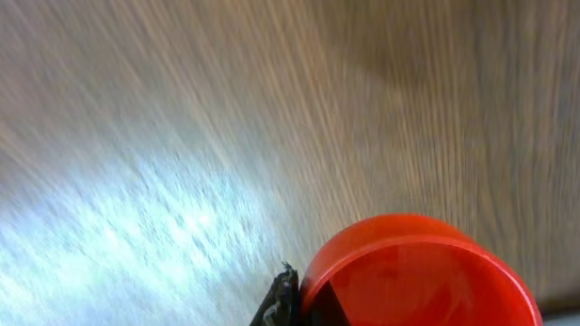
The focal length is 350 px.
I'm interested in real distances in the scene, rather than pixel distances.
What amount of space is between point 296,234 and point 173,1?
110 millimetres

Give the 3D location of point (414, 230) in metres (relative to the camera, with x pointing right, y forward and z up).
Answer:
(0.032, 0.086, -0.017)

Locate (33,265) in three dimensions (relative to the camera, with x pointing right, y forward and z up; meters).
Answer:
(-0.121, 0.168, -0.049)

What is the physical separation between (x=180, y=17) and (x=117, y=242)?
0.107m

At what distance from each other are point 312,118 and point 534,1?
8.5 cm

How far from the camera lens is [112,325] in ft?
0.654

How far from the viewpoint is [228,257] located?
17.3 cm

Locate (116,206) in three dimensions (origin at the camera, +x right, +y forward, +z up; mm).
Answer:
(-73, 150, -18)

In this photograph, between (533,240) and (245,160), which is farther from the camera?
(533,240)

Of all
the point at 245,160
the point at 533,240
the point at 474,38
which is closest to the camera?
the point at 474,38

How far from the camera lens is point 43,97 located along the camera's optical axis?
4.79 inches

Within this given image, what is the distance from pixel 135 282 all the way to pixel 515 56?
7.79 inches

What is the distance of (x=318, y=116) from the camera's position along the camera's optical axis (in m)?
0.131

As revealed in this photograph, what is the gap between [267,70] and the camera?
0.120 m

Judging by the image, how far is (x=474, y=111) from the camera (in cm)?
13.4

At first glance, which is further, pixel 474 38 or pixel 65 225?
pixel 65 225

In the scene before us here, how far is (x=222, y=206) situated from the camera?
0.504 feet

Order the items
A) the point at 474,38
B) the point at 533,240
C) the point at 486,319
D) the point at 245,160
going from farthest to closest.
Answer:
the point at 533,240
the point at 245,160
the point at 474,38
the point at 486,319

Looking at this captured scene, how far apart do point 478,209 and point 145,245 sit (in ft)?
0.528

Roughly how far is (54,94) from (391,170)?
0.129 m

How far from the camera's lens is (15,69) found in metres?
0.116

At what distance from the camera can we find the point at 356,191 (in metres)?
0.154

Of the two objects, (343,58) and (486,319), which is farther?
(343,58)
